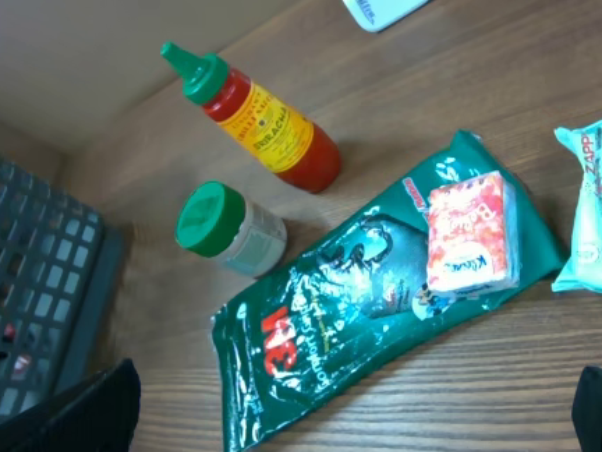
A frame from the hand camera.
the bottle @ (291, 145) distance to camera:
390 millimetres
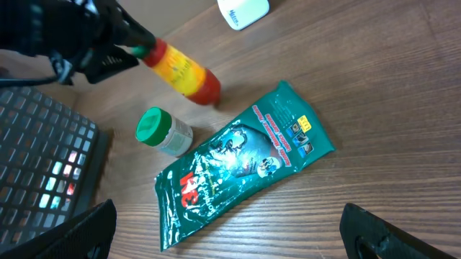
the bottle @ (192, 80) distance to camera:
367 millimetres
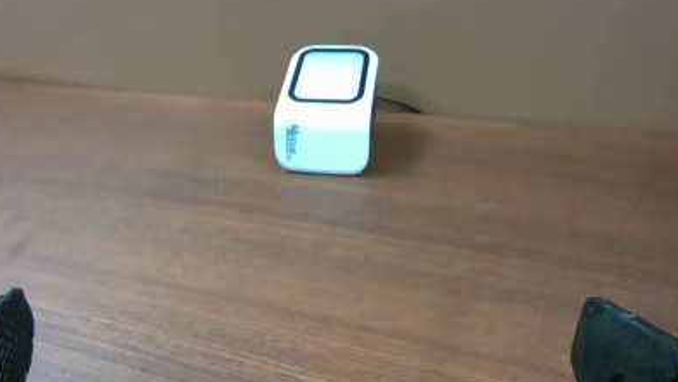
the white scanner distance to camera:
537 millimetres
